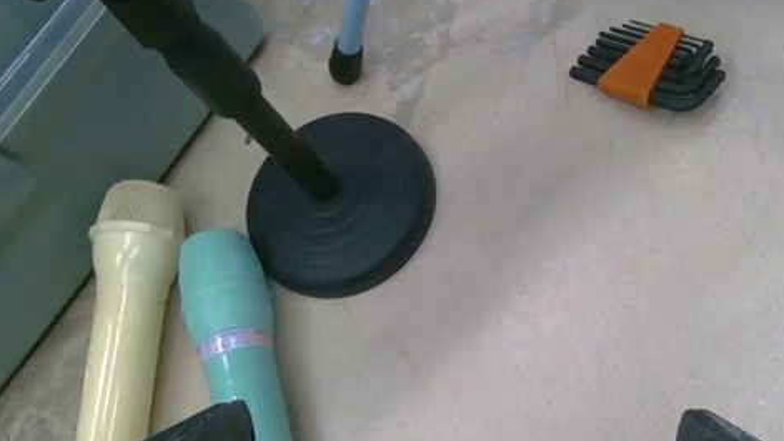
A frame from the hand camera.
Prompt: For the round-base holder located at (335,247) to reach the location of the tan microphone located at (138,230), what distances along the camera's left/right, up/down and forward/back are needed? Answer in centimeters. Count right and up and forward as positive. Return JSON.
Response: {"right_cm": -10.6, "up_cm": 0.9, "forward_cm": 0.1}

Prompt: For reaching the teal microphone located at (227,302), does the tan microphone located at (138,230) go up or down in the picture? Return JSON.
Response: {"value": "down"}

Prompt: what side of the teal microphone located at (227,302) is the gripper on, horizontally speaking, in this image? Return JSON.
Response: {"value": "right"}

